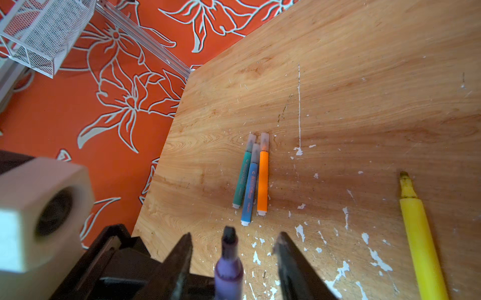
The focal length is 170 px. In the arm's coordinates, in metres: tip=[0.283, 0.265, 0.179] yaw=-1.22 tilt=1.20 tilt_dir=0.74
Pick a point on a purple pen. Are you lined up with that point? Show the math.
Purple pen: at (228, 270)
Spot straight below the gripper: (333, 249)
Gap right in the picture ≈ 0.005 m (measured parallel to the ground, though from here the point appears left of the landing spot)
Gap up in the picture ≈ -0.012 m
Picture right, in the arm's axes = (cos(yaw), sin(yaw)) = (cos(-1.22), sin(-1.22)) = (0.344, -0.939)
Picture up, in the arm's axes = (-sin(yaw), cos(yaw)) = (0.939, 0.344)
Move = gap right · picture right + gap up · picture up = 0.005 · (0.344, -0.939) + (-0.012) · (0.939, 0.344) = (-0.010, -0.009) m
Goal = tip + move = (0.283, 0.265) + (-0.010, -0.009) = (0.273, 0.256) m
Length of the move = √((-0.010)² + (-0.009)²) = 0.013 m
Lined up (within 0.02 m)? 0.013 < 0.02, so yes
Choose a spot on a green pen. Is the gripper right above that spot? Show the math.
Green pen: at (242, 179)
Spot straight below the gripper: (333, 249)
Gap right in the picture ≈ -0.118 m
Gap up in the picture ≈ 0.109 m
Picture right, in the arm's axes = (cos(yaw), sin(yaw)) = (cos(-1.22), sin(-1.22)) = (0.344, -0.939)
Picture up, in the arm's axes = (-sin(yaw), cos(yaw)) = (0.939, 0.344)
Move = gap right · picture right + gap up · picture up = -0.118 · (0.344, -0.939) + 0.109 · (0.939, 0.344) = (0.062, 0.148) m
Goal = tip + move = (0.283, 0.265) + (0.062, 0.148) = (0.345, 0.413) m
Length of the move = √(0.062² + 0.148²) = 0.160 m
Lined up (within 0.02 m)? 0.160 ≥ 0.02, so no
